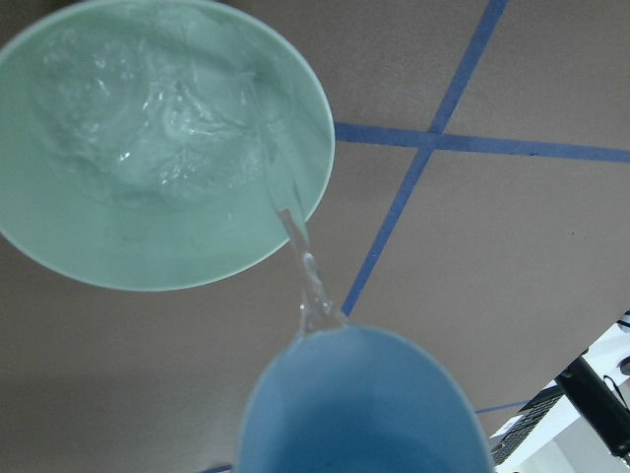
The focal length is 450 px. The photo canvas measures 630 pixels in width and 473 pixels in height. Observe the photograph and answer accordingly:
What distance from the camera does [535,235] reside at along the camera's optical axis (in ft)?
1.144

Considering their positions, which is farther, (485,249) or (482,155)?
(485,249)

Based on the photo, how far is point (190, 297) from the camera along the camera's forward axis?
0.269m

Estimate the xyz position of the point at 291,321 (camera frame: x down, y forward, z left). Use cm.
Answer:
(6.1, 32.1, 1.6)

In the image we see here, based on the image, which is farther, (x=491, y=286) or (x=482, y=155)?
(x=491, y=286)

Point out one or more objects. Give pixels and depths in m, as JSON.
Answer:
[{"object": "bowl", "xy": [119, 227], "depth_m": 0.197}, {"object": "shiny pool", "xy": [149, 129], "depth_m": 0.187}]

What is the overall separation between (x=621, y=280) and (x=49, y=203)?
0.508 meters

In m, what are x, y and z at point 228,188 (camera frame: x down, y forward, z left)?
(-0.021, 0.212, 0.040)

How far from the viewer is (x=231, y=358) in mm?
327

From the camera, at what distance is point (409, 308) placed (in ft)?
1.184

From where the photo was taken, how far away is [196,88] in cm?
18.2

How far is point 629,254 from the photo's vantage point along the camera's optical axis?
0.427m

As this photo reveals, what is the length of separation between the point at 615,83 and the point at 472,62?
10.8 cm

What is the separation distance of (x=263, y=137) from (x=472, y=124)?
0.121 meters

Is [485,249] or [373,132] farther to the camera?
[485,249]

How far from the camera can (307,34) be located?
0.186m

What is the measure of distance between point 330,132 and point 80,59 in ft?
0.301

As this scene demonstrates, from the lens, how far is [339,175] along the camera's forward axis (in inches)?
9.58
